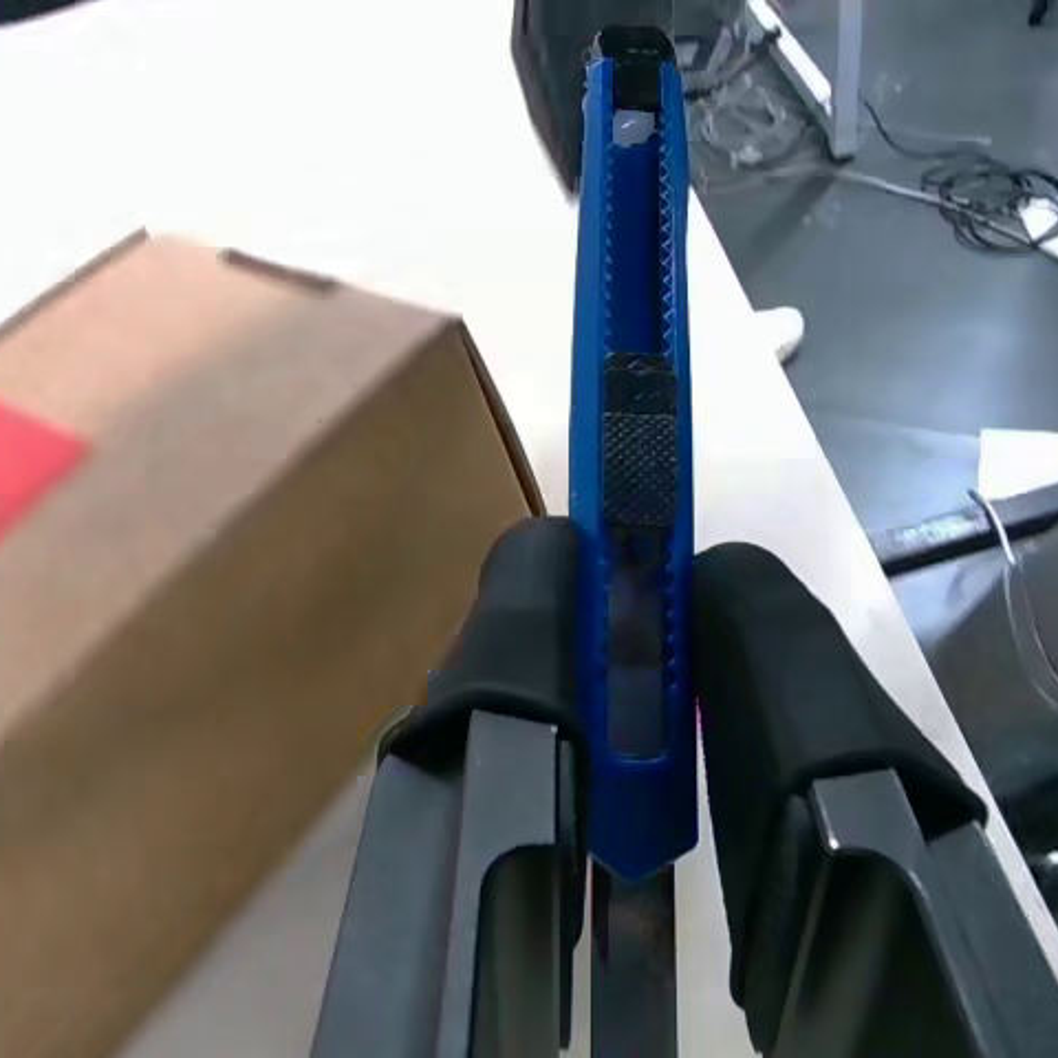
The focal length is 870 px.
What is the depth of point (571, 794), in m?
0.062
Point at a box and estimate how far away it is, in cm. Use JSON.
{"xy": [184, 523], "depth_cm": 12.0}
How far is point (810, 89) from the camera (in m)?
1.506
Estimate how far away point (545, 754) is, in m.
0.062
